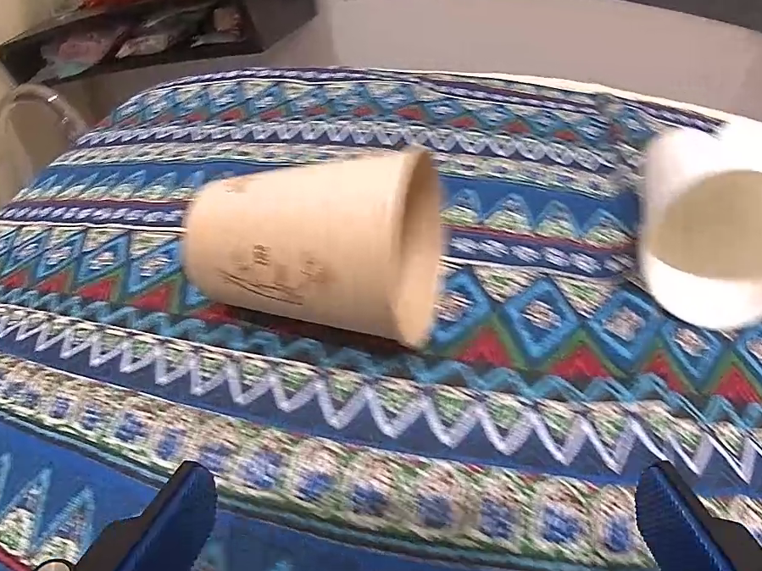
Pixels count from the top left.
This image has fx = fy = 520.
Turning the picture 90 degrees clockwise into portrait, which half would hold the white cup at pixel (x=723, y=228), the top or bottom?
bottom
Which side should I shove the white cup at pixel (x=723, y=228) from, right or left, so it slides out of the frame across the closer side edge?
left
